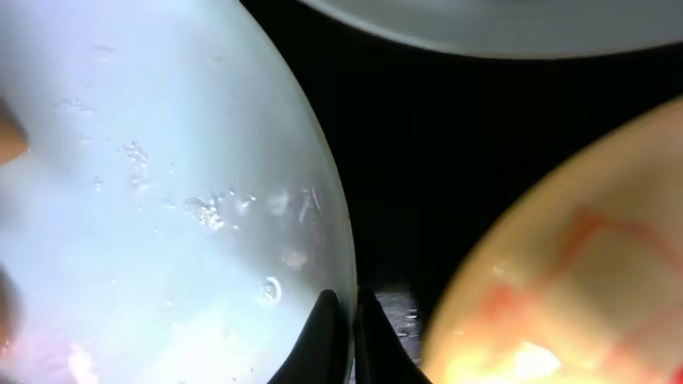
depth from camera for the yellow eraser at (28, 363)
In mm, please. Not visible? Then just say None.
None
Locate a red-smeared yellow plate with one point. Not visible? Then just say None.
(565, 266)
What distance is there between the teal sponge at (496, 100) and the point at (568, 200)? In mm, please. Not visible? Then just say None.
None
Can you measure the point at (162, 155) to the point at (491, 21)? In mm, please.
102
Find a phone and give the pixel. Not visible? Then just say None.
None
